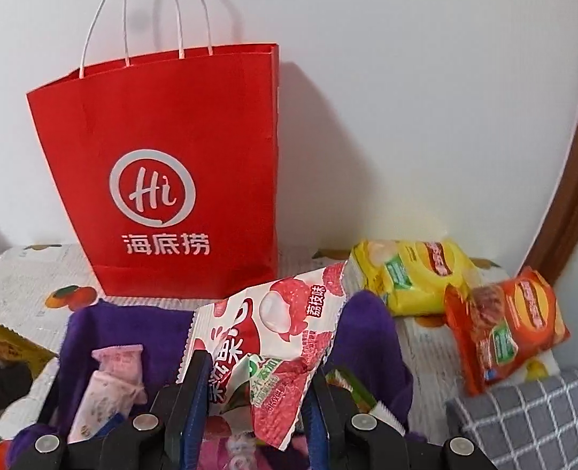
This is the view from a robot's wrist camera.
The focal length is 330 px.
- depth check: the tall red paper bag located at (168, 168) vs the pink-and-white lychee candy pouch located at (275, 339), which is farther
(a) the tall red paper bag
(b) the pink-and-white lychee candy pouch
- a
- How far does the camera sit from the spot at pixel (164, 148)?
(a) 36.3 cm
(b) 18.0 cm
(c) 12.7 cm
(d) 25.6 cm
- d
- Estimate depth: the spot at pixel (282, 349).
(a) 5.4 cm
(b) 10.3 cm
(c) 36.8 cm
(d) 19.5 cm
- b
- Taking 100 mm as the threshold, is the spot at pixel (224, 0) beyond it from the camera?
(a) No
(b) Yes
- b
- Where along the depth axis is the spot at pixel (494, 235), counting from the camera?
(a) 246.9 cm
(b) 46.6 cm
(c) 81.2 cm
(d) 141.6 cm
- b
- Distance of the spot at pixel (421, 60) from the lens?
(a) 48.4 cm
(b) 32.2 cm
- b
